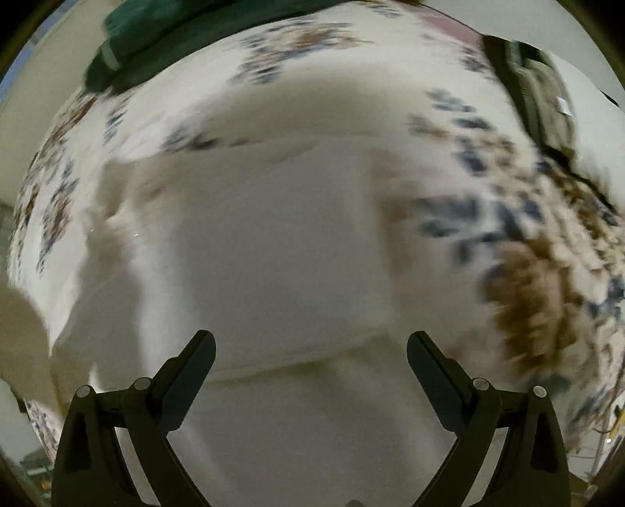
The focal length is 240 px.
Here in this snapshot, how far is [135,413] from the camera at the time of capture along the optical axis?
0.046m

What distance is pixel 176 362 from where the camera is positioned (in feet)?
0.251

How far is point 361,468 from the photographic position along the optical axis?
0.129 meters

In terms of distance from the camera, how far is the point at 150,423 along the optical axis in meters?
0.045

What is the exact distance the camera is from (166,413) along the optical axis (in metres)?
0.057

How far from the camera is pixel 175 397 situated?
64 millimetres

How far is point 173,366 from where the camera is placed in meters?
0.074

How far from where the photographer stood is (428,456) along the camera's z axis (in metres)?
0.124

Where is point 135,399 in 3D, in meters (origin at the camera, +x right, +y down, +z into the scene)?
(-0.055, 0.043, 0.052)

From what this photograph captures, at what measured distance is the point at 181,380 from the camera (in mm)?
71
